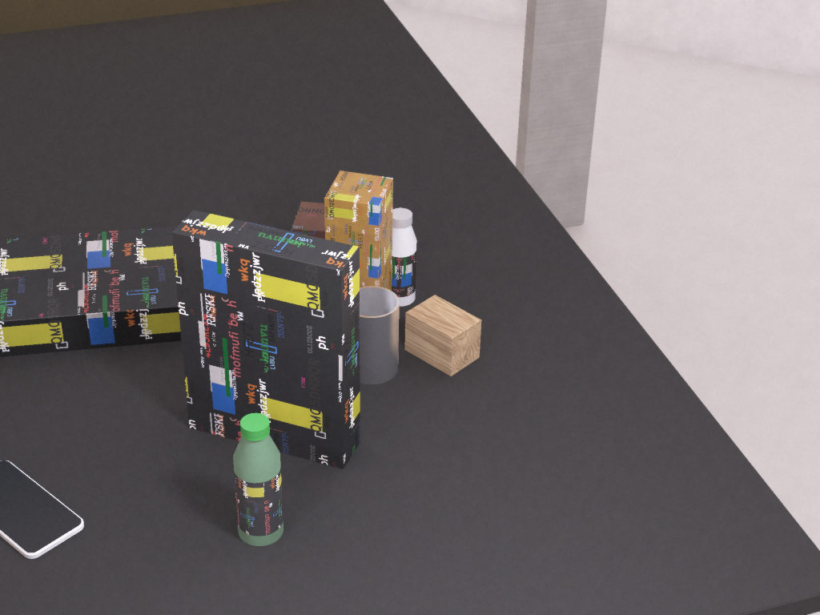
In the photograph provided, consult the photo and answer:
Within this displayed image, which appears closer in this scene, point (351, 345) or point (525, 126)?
point (351, 345)

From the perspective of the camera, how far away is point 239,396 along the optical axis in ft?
5.424

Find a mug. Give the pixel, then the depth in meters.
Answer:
(378, 335), 1.745 meters

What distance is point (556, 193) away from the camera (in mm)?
3688

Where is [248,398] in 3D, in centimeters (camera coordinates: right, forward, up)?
(-18.5, 164.9, -10.4)

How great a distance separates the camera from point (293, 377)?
1.606 meters

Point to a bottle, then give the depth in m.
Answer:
(403, 256), 1.880 m

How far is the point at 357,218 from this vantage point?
1.765 m

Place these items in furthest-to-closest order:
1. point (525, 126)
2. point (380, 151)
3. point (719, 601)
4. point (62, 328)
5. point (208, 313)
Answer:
point (525, 126) > point (380, 151) > point (62, 328) > point (208, 313) > point (719, 601)

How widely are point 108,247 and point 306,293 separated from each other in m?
0.497

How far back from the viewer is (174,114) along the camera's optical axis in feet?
7.731

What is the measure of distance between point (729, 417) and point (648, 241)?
71.4 cm

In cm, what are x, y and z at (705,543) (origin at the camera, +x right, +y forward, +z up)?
(32.2, 157.1, -25.8)

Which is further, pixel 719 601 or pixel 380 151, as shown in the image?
pixel 380 151

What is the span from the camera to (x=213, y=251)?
154.6 cm

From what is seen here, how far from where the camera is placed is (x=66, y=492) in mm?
1617

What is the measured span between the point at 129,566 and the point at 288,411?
9.84 inches

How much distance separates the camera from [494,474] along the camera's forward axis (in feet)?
5.432

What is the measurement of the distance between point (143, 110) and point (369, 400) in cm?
84.1
